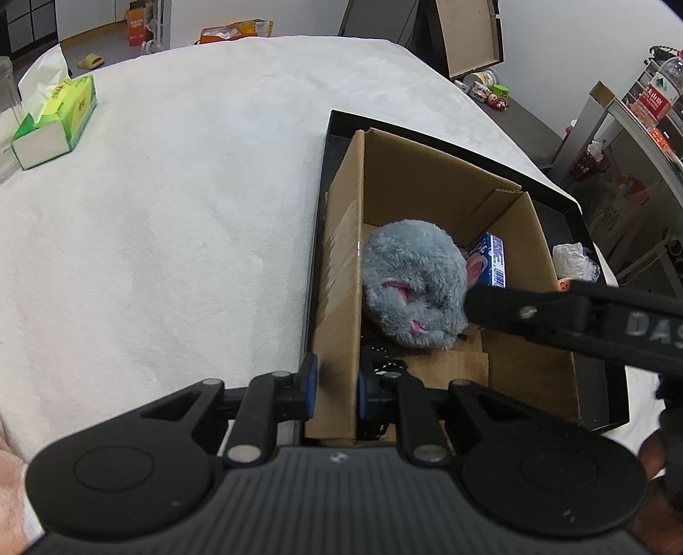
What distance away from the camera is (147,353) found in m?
0.191

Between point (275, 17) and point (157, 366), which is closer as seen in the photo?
point (157, 366)

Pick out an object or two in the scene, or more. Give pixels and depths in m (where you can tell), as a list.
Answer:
- green tissue box [56, 115]
- grey plush mouse [413, 286]: 0.187 m
- cardboard box [524, 358]: 0.194 m
- white cloth [171, 213]: 0.251 m

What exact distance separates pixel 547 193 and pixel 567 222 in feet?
0.230

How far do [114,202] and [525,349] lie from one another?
0.372 meters

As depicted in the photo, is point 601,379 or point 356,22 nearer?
point 601,379

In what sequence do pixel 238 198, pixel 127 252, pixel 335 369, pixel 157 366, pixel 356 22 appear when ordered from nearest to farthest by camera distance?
pixel 335 369 < pixel 157 366 < pixel 127 252 < pixel 238 198 < pixel 356 22

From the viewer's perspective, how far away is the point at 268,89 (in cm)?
38.6

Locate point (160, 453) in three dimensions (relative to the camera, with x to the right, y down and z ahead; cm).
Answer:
(-3.8, 3.6, 5.3)

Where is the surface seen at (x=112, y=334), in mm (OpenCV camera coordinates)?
(-164, 37, 188)

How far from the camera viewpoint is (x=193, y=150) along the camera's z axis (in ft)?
0.970

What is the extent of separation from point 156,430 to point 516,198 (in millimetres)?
281

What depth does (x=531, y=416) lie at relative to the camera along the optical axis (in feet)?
0.223

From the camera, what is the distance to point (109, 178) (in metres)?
0.255

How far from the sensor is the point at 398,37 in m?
1.067

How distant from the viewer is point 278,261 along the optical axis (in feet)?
0.825

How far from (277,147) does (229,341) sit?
22.0cm

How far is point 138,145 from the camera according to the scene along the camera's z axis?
0.285m
